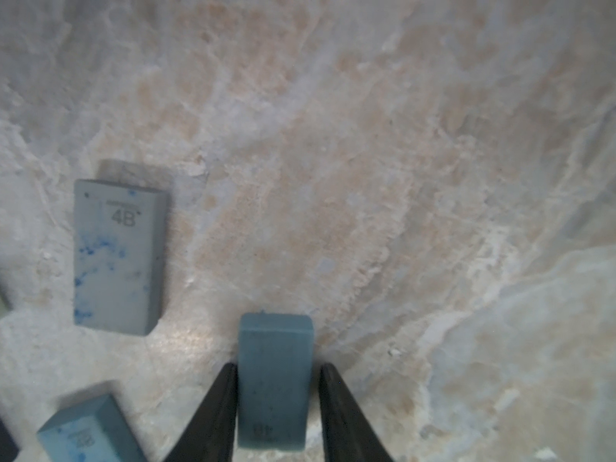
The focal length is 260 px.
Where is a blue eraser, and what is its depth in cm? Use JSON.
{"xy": [276, 337], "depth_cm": 8.5}
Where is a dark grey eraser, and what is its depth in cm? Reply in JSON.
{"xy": [119, 212], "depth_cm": 7.8}
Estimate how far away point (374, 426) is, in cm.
10.1
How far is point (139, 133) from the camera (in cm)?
8.3
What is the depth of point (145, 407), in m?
0.101
